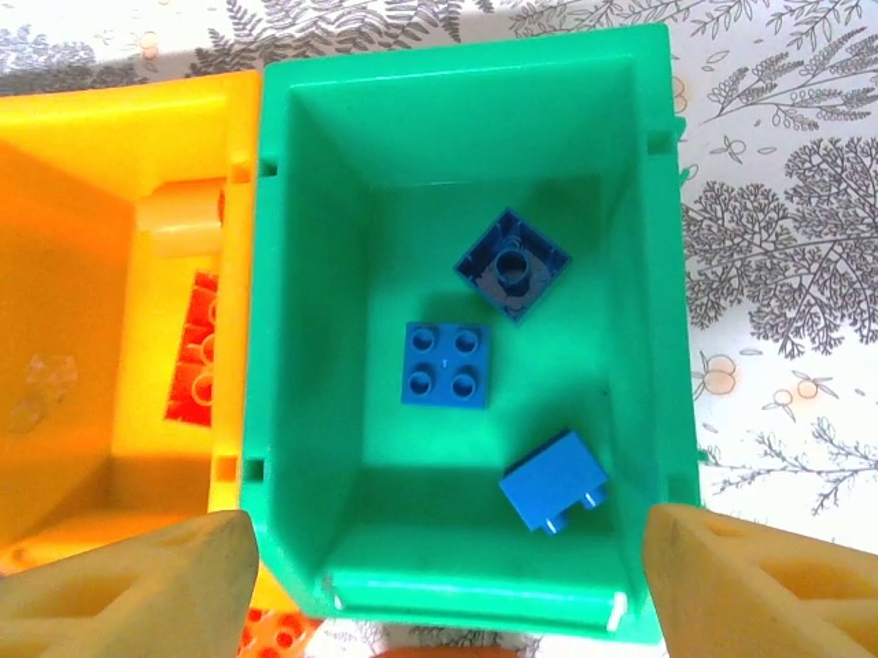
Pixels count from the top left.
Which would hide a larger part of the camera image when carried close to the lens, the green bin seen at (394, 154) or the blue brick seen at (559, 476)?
the green bin
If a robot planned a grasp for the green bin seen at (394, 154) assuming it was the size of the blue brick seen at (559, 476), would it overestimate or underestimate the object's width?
underestimate
